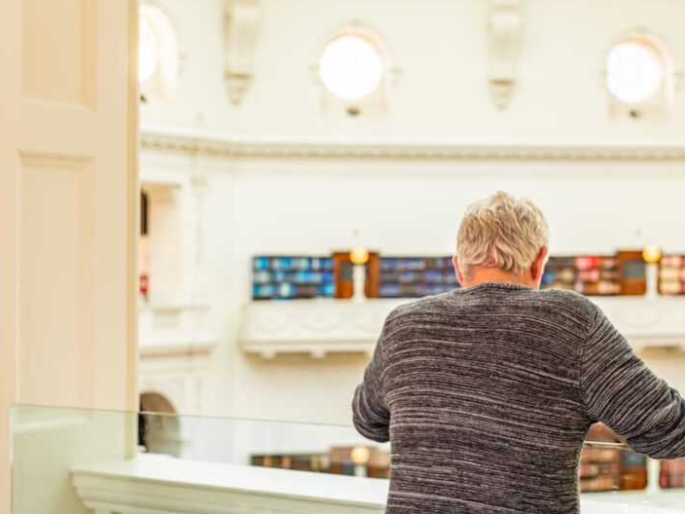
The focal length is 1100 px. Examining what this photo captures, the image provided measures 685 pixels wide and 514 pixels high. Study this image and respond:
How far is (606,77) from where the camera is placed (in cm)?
1904

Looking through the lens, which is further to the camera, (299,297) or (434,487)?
(299,297)

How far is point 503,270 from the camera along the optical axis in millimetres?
2228

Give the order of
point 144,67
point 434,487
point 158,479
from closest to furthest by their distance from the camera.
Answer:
point 434,487 → point 158,479 → point 144,67

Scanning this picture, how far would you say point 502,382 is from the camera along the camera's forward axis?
213cm

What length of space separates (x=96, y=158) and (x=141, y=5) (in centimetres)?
1385

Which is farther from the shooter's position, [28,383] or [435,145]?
[435,145]

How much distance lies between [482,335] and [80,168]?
5.44 feet

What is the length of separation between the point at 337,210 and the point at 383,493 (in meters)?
15.6

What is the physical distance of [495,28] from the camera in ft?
59.3

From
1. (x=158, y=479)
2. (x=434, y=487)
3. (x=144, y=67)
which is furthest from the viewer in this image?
(x=144, y=67)

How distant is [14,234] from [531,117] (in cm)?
1625

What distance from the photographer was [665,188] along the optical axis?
19.2 m

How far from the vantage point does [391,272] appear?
60.0 ft

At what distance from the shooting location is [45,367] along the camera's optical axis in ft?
10.7

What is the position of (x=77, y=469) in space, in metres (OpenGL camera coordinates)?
(-0.75, -0.60, -3.12)

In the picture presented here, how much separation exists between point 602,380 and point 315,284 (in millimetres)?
15904

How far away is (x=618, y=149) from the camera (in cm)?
1887

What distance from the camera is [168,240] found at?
57.5 ft

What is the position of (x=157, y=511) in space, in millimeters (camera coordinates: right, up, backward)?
(-498, -684, -2960)

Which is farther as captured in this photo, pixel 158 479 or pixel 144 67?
pixel 144 67

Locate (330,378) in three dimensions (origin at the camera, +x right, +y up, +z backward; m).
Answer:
(-0.20, -1.99, -18.12)

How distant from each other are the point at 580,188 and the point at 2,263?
651 inches
